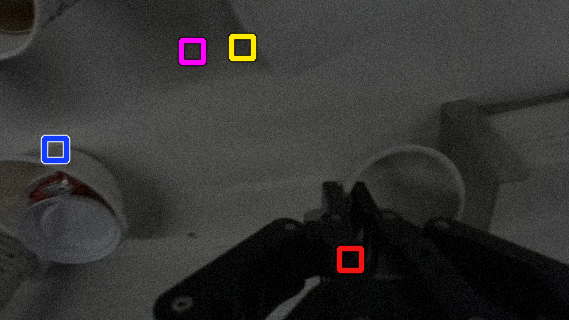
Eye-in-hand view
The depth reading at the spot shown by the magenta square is 0.286 m.
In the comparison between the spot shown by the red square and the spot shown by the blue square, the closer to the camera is the spot shown by the red square.
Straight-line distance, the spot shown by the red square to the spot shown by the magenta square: 0.249 m.
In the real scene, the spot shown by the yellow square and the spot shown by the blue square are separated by 0.228 m, point to point.
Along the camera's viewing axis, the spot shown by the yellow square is 0.283 m out.
